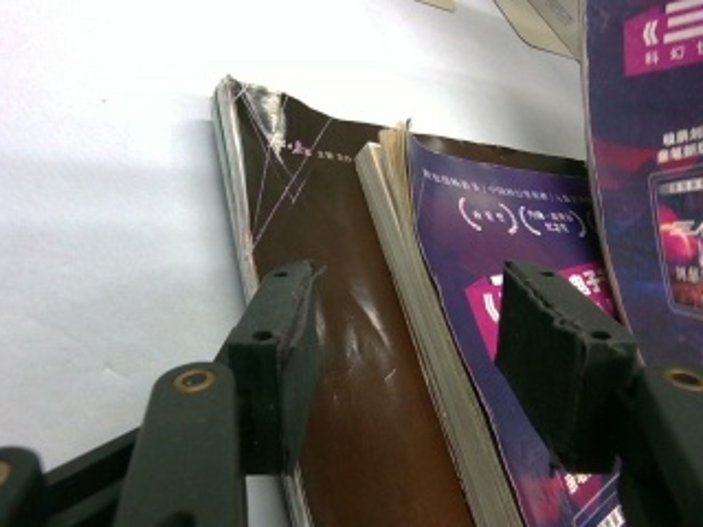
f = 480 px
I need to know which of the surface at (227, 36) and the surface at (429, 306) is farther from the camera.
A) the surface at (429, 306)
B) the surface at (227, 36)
B) the surface at (227, 36)

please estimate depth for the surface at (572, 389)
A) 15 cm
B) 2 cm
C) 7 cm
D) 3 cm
C) 7 cm

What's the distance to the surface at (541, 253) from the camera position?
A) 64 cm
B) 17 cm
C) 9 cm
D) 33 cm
B) 17 cm

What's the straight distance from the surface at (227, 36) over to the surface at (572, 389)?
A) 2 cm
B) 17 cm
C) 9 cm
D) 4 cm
B) 17 cm

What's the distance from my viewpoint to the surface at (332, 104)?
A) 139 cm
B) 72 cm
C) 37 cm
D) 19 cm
D) 19 cm

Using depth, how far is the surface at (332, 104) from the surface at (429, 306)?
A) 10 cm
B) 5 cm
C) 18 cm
A) 10 cm

